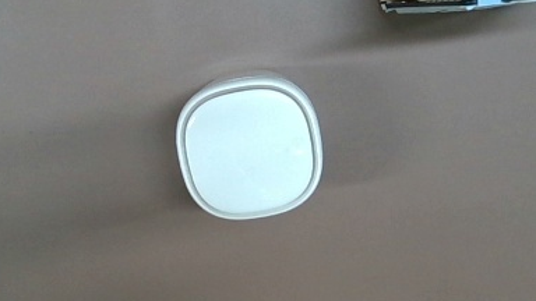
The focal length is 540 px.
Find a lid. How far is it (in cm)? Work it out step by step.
Location: (247, 137)
Opposite edges: (181, 160), (319, 134)
Apparent span = sqrt((319 - 181)**2 + (160 - 134)**2) = 140 px
Real span ~ 13.2 cm
Depth = focal length * real span / apparent span = 540 * 13.2 / 140 = 50.9 cm
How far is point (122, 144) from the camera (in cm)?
64.3
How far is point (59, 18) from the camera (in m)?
0.607
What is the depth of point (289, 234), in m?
0.670
